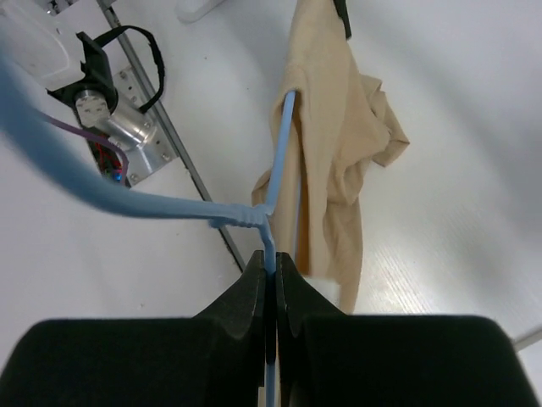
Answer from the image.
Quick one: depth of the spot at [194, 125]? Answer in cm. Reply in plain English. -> The spot at [194, 125] sits 53.3 centimetres from the camera.
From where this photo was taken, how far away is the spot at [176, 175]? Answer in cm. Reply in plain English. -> Seen from the camera, the spot at [176, 175] lies at a depth of 51.7 centimetres.
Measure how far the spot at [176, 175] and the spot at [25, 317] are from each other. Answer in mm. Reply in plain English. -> The spot at [176, 175] and the spot at [25, 317] sit about 326 millimetres from each other.
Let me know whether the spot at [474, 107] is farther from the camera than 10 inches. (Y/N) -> Y
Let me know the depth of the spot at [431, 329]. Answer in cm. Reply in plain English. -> The spot at [431, 329] sits 3.2 centimetres from the camera.
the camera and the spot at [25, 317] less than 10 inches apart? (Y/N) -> N
